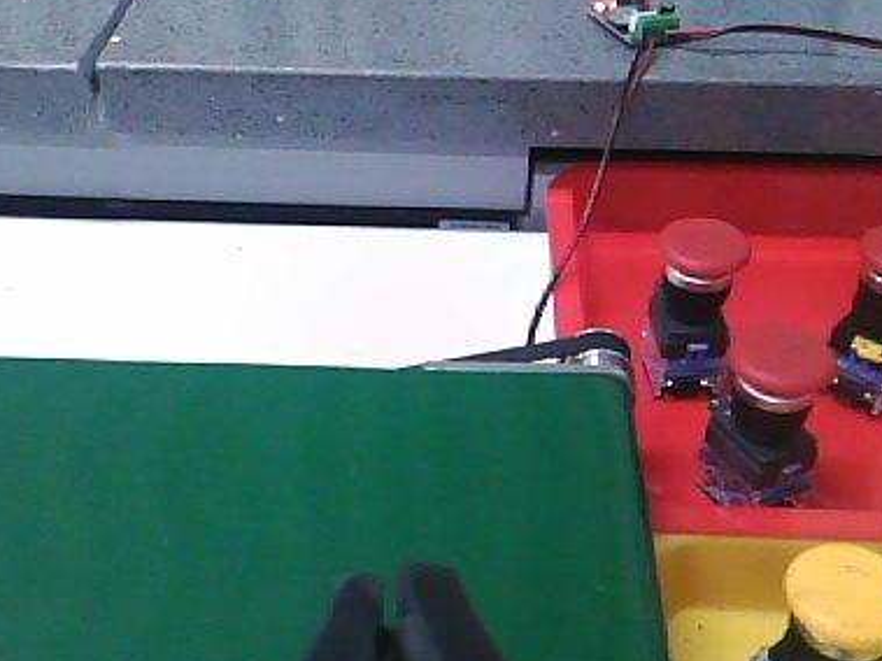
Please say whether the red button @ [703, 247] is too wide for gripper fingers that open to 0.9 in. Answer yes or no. Yes.
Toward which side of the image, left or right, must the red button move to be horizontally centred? Left.
